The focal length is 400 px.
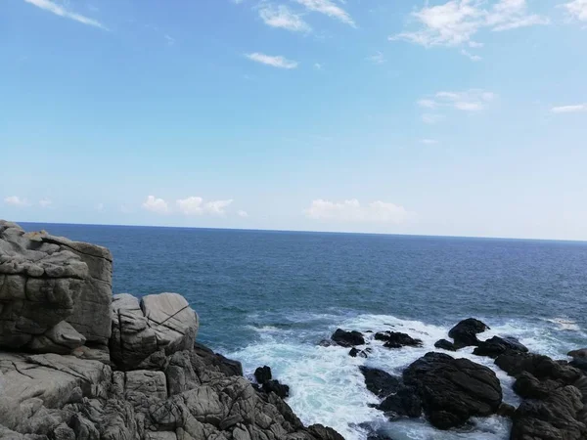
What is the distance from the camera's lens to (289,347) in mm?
40312

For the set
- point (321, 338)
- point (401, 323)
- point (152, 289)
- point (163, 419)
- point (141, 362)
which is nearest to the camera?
point (163, 419)

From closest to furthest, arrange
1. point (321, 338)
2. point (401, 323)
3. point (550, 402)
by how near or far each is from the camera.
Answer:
point (550, 402) < point (321, 338) < point (401, 323)

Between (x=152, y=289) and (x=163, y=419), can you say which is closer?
(x=163, y=419)

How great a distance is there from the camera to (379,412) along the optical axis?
1141 inches

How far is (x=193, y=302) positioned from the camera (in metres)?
56.4

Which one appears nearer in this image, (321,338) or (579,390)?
(579,390)

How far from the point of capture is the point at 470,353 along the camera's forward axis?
41125 mm

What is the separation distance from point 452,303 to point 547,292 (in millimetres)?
26642

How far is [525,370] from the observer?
1356 inches

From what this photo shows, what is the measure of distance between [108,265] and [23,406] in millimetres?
8518

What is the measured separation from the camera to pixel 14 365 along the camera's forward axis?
59.4 ft

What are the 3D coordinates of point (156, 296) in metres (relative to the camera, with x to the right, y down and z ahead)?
(-9.09, 5.08, 26.39)

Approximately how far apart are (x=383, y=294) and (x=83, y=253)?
56108mm

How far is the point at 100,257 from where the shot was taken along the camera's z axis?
22438 millimetres

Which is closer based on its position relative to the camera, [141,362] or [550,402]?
[141,362]

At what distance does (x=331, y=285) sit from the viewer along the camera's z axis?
255ft

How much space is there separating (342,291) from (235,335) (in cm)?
3184

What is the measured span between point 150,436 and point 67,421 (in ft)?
10.5

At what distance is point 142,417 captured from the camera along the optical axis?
1728 centimetres

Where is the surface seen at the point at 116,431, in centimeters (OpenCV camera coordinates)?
(-674, 808, 1523)

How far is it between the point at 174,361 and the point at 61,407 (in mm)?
6592

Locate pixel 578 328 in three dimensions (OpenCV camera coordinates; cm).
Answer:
(3740, 1418, 5234)
